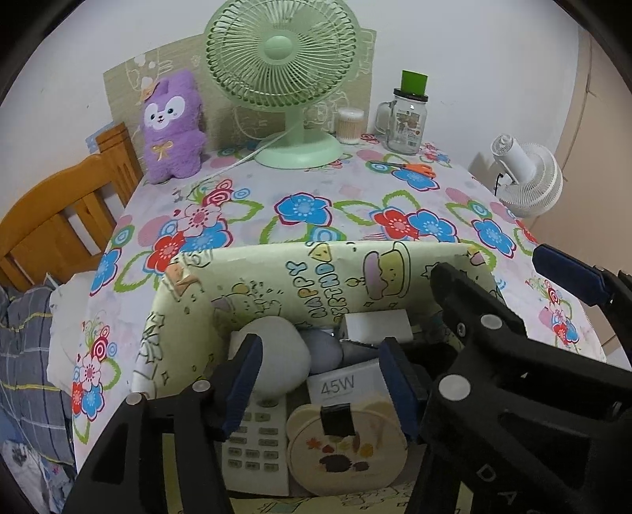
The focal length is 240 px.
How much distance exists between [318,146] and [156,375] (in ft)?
1.427

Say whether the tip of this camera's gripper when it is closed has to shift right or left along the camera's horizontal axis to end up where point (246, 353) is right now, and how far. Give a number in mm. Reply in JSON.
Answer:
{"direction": "left", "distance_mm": 30}

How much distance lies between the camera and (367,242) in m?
0.134

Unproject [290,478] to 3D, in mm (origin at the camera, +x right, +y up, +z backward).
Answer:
(-17, -124, -110)

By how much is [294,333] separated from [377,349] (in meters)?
0.056

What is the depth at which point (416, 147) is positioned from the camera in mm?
432

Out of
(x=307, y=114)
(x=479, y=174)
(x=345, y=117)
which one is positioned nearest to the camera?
(x=345, y=117)

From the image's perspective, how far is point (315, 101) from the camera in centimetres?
29.0

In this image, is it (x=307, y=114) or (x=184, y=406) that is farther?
(x=307, y=114)

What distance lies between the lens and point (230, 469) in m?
0.110

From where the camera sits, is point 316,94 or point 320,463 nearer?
point 320,463

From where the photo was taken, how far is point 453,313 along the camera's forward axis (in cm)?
7.4

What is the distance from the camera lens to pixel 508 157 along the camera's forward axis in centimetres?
48.0

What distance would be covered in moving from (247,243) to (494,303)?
253 mm

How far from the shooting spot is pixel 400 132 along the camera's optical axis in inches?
16.23

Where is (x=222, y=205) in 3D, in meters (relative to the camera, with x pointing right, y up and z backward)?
(-0.138, 0.103, -0.321)

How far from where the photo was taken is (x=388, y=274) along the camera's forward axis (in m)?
0.145

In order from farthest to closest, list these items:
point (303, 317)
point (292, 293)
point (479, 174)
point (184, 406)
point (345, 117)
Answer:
point (479, 174) > point (345, 117) > point (303, 317) > point (292, 293) > point (184, 406)

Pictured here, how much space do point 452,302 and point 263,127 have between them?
0.539 metres

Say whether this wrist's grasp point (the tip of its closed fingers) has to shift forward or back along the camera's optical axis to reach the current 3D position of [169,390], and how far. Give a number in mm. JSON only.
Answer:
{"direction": "back", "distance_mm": 34}

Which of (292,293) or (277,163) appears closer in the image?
(292,293)

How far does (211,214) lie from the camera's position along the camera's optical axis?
12.05 inches

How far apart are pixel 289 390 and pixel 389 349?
3.04 inches

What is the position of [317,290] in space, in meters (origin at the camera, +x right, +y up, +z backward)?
(-0.001, -0.008, -0.150)

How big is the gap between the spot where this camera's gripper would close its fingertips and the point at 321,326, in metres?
0.049

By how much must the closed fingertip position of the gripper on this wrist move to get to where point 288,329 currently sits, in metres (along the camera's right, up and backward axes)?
(-0.019, 0.001, -0.024)

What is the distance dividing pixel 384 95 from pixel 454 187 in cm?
30.1
